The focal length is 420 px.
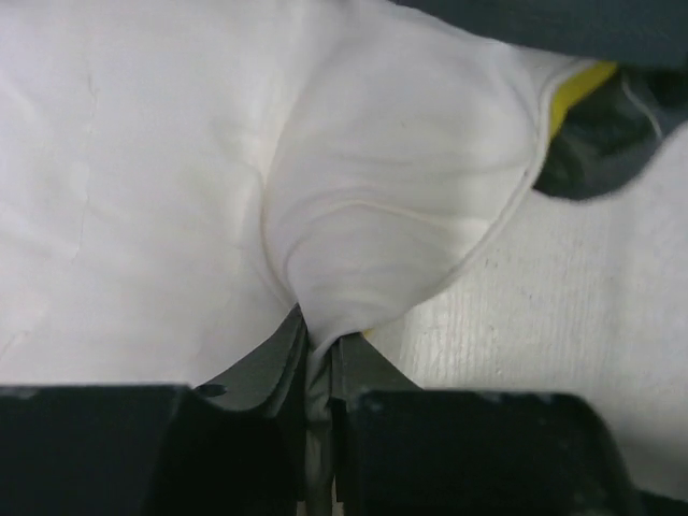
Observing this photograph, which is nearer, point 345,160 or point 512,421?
point 512,421

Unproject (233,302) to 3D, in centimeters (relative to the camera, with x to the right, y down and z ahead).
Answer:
(-5.1, 1.8, 19.5)

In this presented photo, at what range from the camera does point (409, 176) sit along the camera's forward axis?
0.186 meters

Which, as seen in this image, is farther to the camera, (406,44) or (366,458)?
(406,44)

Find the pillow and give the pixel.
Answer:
(375, 194)

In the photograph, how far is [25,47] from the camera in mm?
209

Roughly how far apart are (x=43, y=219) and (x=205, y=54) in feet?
0.375

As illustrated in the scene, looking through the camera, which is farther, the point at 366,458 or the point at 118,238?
the point at 118,238

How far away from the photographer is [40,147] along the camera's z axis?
207 mm

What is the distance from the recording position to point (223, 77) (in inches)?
7.93

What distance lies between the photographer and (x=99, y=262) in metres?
0.199

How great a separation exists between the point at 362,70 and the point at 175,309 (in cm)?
13.9

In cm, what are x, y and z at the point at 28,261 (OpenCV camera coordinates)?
(-15.6, 0.0, 20.6)

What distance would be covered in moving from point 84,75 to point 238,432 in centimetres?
23.2

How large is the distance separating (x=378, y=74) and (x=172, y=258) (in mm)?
126

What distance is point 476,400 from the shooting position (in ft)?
0.107

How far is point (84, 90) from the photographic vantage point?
0.207 metres

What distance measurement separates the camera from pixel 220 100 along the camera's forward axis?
200mm
